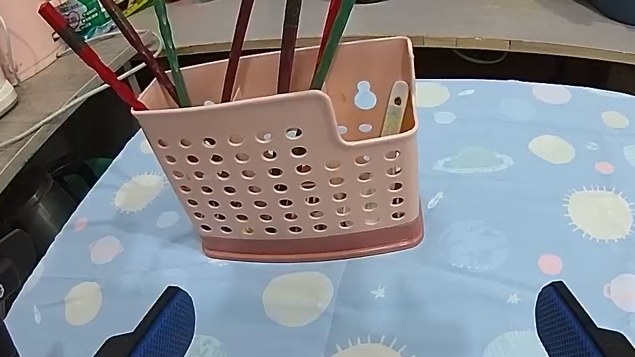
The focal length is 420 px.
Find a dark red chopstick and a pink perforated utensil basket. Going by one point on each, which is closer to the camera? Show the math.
Dark red chopstick: at (47, 11), depth ≈ 17.2 cm
Pink perforated utensil basket: at (274, 178), depth ≈ 27.4 cm
Comparison: 17.2 < 27.4
Answer: dark red chopstick
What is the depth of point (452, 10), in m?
0.605
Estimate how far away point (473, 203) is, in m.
0.350
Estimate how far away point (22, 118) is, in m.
0.452
